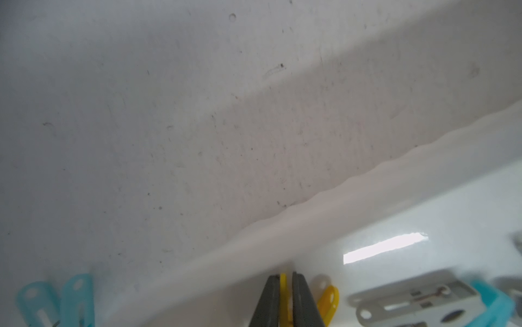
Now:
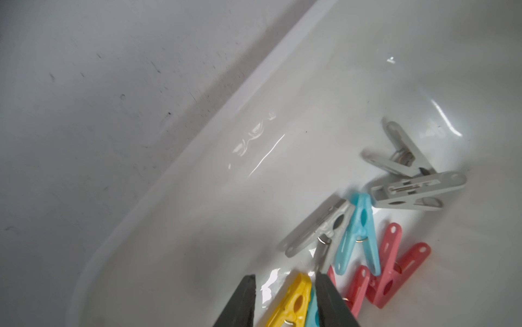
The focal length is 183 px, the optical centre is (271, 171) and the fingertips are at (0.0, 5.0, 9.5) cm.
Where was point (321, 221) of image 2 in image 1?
[423, 300]
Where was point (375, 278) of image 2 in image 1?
out of view
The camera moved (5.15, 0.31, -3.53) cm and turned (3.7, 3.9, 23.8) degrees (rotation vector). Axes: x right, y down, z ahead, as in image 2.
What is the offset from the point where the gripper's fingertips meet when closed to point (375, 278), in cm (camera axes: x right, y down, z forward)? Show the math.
In image 1: out of view, so can't triangulate
Depth ≈ 13.6 cm
Right of the camera ≈ 7.7 cm
Down from the camera ≈ 7.4 cm
From the fingertips = (right, down, depth) - fingertips = (7.7, 7.4, 13.6) - (0.0, 5.0, 9.5) = (7.7, 2.4, 4.1) cm
If I closed now, would that point be between the fingertips? no
